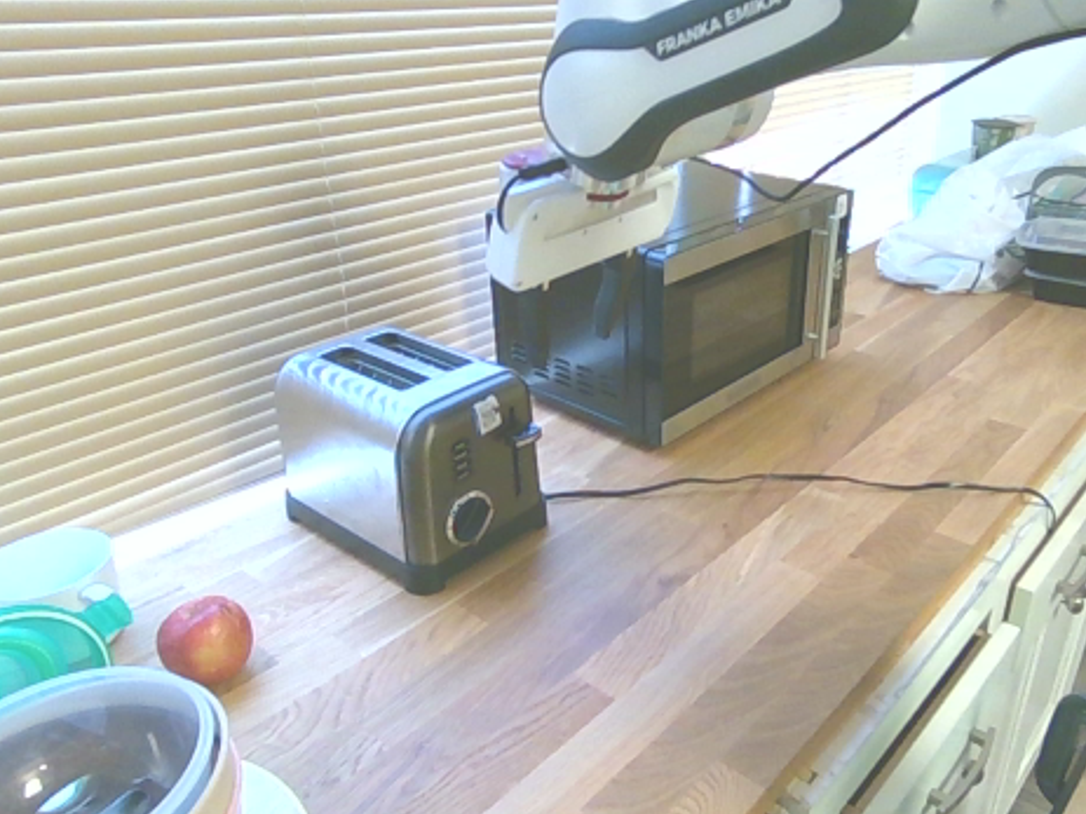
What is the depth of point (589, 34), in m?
0.581
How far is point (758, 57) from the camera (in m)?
0.523
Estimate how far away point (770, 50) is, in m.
0.517
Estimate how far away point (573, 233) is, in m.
0.770
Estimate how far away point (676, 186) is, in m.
0.838
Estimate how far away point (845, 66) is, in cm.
52.1
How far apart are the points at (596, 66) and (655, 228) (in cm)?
28.5
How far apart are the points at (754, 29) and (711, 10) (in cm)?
2.8
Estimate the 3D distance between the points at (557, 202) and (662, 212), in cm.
14.5
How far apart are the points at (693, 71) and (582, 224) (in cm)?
24.7
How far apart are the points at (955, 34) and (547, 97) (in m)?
0.248
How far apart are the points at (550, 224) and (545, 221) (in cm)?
1.0
